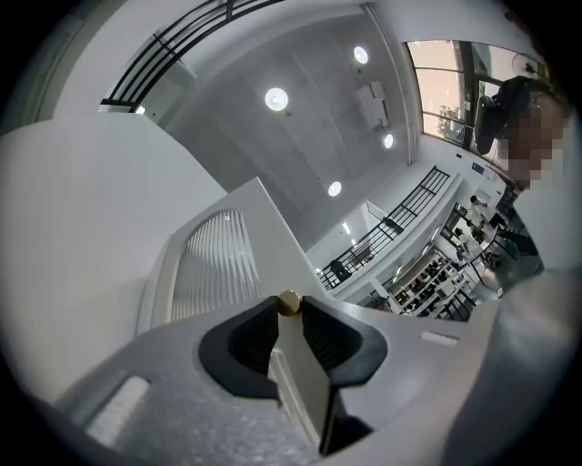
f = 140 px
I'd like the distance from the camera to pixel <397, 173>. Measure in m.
4.89 metres
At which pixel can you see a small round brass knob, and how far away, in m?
<288, 301>, 0.10 metres
